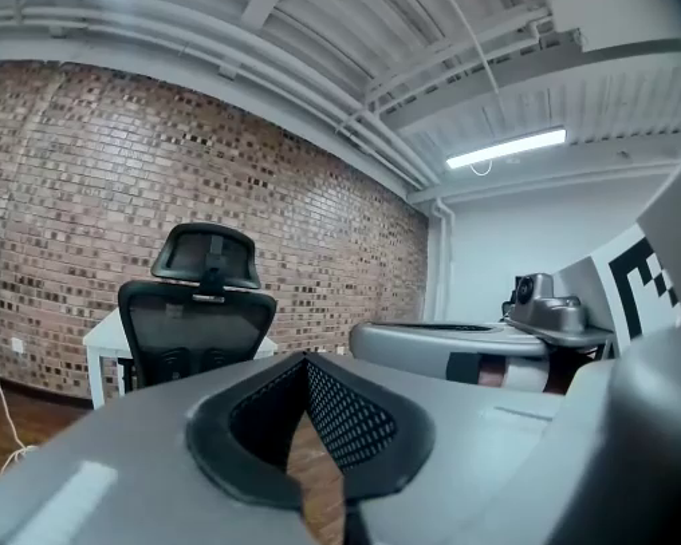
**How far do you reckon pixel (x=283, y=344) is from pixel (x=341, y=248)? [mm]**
1058mm.

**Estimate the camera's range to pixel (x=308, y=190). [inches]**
67.6in.

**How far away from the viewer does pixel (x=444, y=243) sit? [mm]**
3110mm.

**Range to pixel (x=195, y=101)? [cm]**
94.2cm.

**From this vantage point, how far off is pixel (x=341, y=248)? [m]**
2.013m.

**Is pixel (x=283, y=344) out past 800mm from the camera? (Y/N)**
Y.

